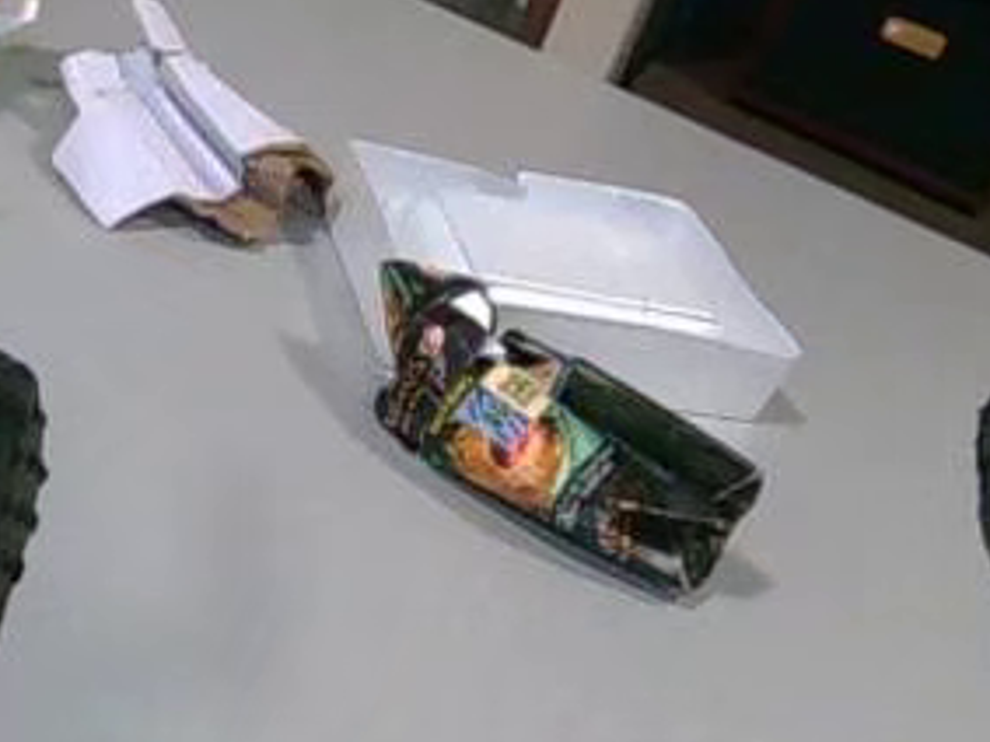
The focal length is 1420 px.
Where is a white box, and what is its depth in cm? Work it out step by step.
Pixel: (575, 264)
Edges: (331, 219), (797, 344)
Apparent span = sqrt((797 - 331)^2 + (344 - 219)^2) = 482 px
Actual span ≈ 16.3 cm
Depth = focal length * actual span / apparent span = 1420 * 16.3 / 482 = 48.0 cm
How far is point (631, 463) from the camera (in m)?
0.38
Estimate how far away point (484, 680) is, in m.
0.33
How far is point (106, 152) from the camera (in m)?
0.47
